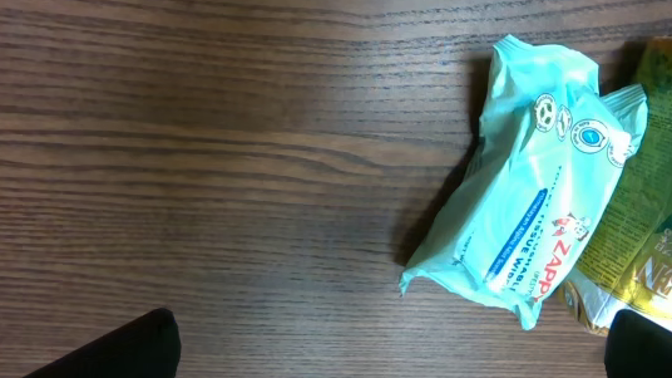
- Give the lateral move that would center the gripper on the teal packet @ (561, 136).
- Right by 0.070m
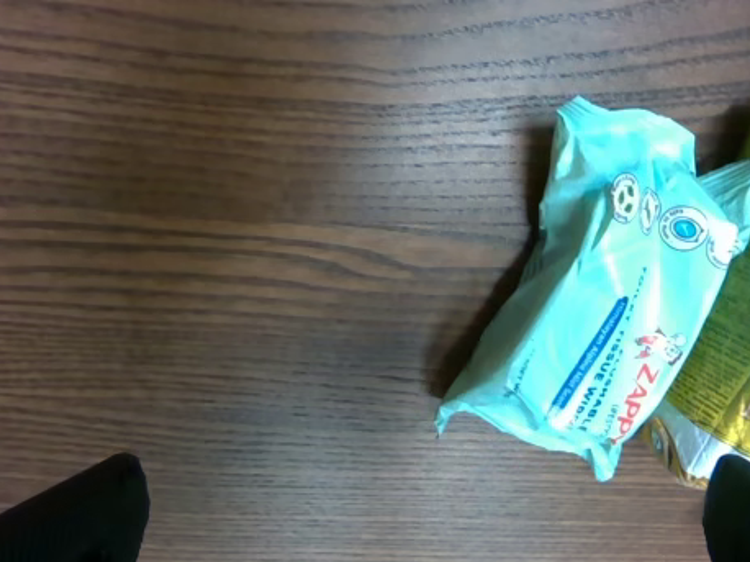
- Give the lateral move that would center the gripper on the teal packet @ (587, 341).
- Right by 0.056m
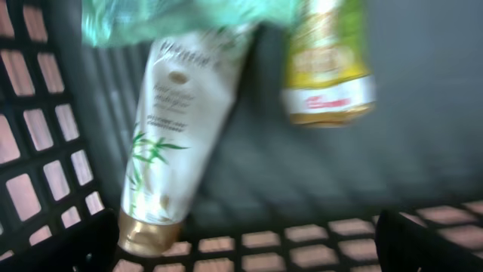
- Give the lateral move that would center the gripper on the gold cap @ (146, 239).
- Left by 0.068m
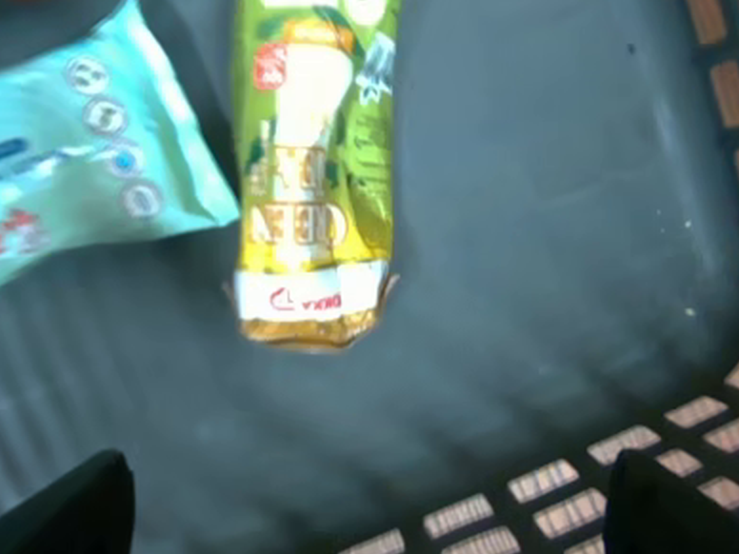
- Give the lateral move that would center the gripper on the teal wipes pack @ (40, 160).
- Left by 0.107m
